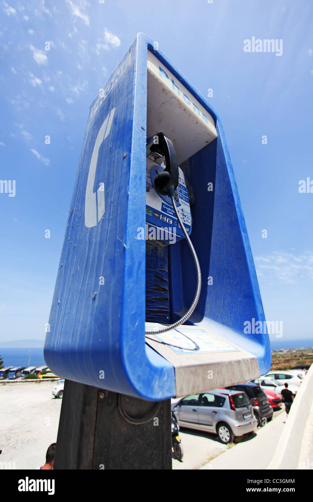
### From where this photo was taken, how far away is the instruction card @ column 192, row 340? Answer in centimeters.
72.7 centimeters

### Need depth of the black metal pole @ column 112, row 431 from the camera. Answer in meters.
0.697 meters

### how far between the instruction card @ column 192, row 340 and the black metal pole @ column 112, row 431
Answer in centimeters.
29.5 centimeters

